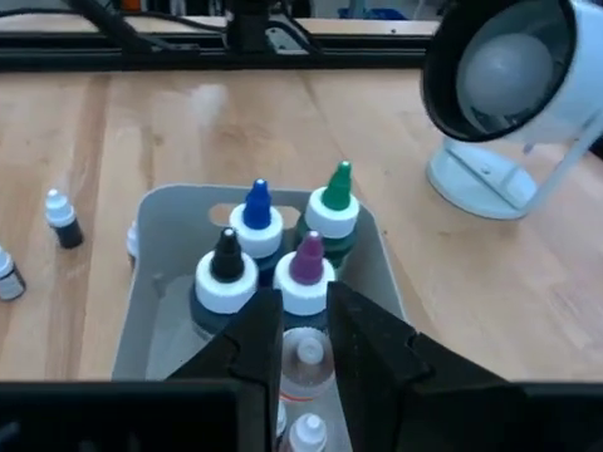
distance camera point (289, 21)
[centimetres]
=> 52.7 centimetres
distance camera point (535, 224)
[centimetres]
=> 39.2 centimetres
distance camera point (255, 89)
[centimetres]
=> 49.7 centimetres
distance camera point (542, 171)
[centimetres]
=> 45.7 centimetres
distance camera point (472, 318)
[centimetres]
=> 30.6 centimetres
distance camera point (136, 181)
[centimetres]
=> 35.2 centimetres
